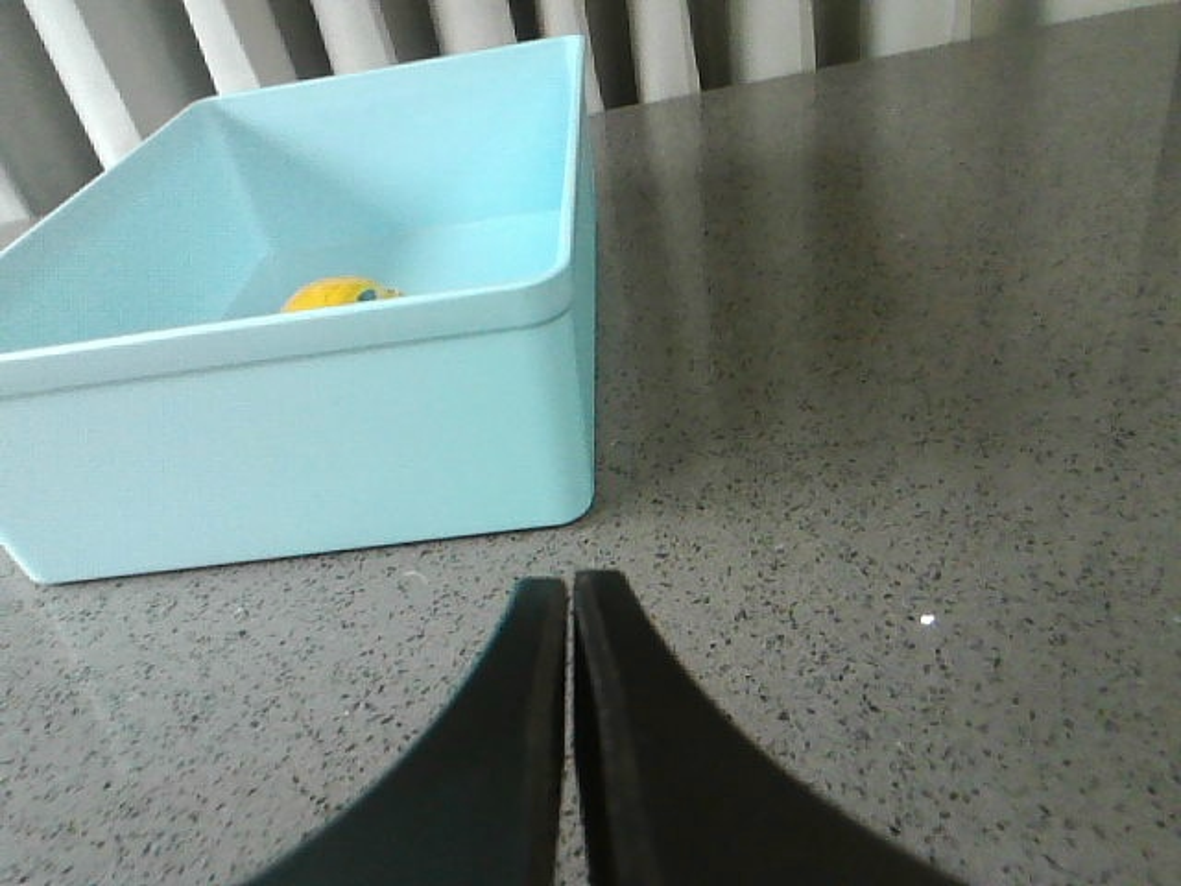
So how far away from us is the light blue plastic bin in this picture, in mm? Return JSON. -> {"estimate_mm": 268}
